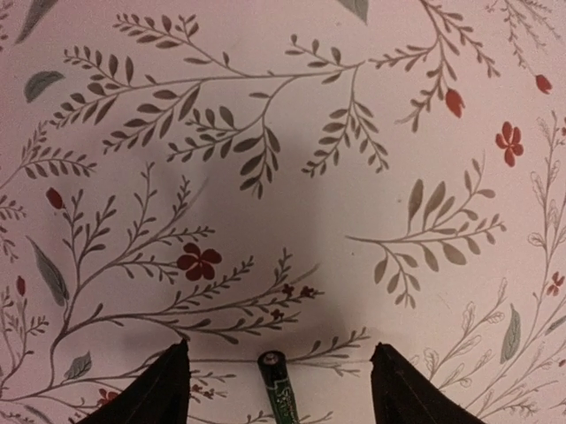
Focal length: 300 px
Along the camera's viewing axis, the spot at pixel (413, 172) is 96 millimeters out.
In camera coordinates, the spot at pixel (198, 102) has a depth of 92 millimeters.
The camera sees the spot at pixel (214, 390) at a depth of 106 millimeters.
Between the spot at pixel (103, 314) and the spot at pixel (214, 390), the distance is 55 millimeters.
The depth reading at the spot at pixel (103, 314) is 101 millimeters.
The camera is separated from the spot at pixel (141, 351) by 104 millimeters.
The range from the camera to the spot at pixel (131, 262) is 99 millimeters.
